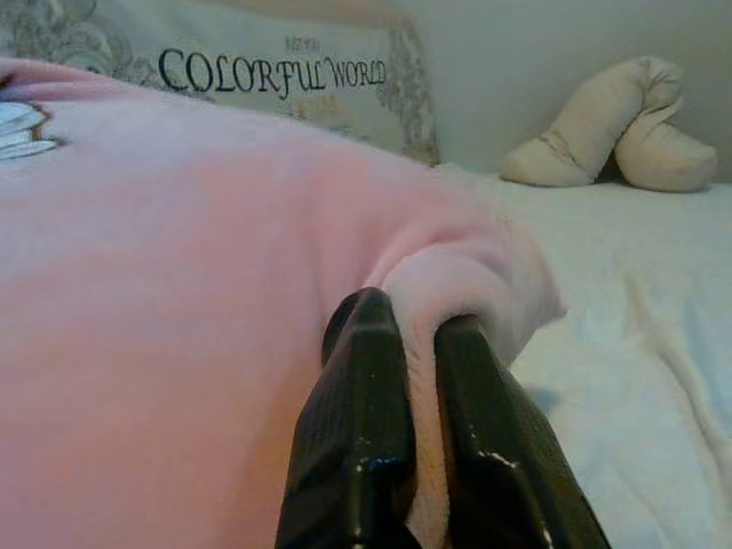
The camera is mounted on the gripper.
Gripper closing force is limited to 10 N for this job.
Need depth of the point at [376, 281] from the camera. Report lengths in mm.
105
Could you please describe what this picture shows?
A black two-fingered gripper pinches the edge of a soft pink fabric item on a white sheet, with a lettered fabric piece and a folded cream cushion-like object behind it.
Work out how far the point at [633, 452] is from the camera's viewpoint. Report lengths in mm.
321
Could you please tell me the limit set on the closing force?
10 N
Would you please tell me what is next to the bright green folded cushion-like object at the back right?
The folded cushion-like object at the back right is cream, not bright green.
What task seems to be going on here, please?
Gripping a soft pink fabric item, perhaps to move it.
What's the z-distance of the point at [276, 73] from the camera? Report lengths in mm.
844
